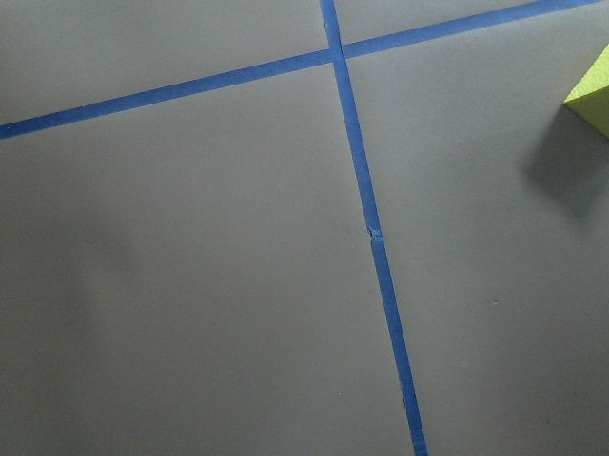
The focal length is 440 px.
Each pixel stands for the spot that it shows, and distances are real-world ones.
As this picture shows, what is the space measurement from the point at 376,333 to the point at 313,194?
0.377 ft

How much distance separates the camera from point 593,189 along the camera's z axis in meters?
0.322

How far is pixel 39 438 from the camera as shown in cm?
34.2

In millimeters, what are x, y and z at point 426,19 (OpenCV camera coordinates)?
(87, -150, 314)

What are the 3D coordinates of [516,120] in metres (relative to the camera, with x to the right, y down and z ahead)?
(0.152, -0.080, 0.319)

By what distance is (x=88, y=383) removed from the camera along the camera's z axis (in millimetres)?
339

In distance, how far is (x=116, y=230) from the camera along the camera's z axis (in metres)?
0.329

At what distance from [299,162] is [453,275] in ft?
0.462

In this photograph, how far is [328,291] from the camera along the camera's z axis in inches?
13.01

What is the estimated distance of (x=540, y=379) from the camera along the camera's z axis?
1.090 ft

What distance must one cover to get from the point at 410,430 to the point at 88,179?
308 mm

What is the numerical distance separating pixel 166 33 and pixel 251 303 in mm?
206

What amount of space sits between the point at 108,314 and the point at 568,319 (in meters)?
0.344

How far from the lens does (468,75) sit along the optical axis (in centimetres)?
31.7

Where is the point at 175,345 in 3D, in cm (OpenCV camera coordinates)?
(-9.8, 8.7, 33.5)

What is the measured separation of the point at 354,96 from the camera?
31.9 centimetres

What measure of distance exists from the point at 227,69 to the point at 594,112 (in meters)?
0.256

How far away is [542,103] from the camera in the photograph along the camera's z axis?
0.318m
